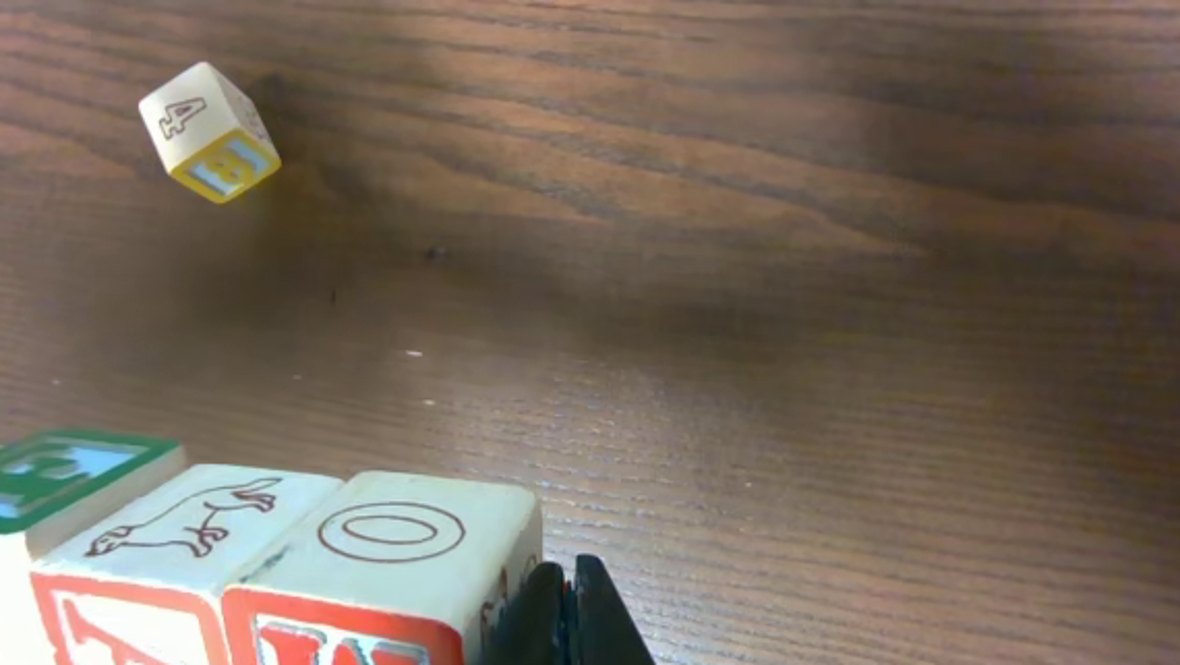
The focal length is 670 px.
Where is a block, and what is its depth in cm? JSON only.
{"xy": [197, 114], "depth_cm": 22.3}
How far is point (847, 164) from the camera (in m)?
0.214
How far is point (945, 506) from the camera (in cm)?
19.4
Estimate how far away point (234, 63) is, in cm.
26.1
